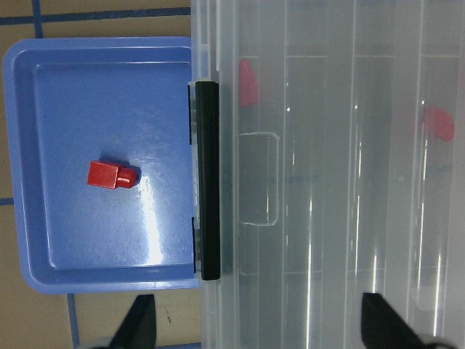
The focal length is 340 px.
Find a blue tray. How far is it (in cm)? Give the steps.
Position in the image: (88, 99)
Endpoints: (96, 38), (103, 291)
Apparent size = sqrt((103 - 96)**2 + (291 - 38)**2) = 253 px
Physical size ~ 33.2 cm
Distance = focal length * physical size / apparent size = 340 * 33.2 / 253 = 44.6 cm
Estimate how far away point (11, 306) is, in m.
0.48
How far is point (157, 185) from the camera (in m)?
0.47
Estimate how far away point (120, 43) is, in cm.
42.5
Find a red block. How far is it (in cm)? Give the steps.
Position in the image: (105, 174)
Endpoints: (110, 188), (115, 163)
Apparent size = sqrt((115 - 110)**2 + (188 - 163)**2) = 25 px
Physical size ~ 3.3 cm
Distance = focal length * physical size / apparent size = 340 * 3.3 / 25 = 44.9 cm
